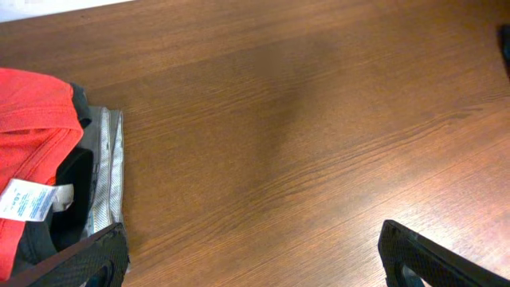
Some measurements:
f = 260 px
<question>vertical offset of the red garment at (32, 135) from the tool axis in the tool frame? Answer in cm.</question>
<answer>3.1 cm down.</answer>
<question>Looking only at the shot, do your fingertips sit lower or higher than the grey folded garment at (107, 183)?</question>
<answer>Lower.</answer>
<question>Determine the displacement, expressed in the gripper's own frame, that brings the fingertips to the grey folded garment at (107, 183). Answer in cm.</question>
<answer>18.9 cm left, 11.8 cm down and 20.2 cm forward.</answer>
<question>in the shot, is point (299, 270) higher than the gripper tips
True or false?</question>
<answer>False.</answer>
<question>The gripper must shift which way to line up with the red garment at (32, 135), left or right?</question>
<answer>Left.</answer>
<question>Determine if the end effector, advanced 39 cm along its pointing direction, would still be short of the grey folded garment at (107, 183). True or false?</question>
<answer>False.</answer>
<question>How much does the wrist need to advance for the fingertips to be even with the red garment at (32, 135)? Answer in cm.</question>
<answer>Approximately 15.8 cm.</answer>
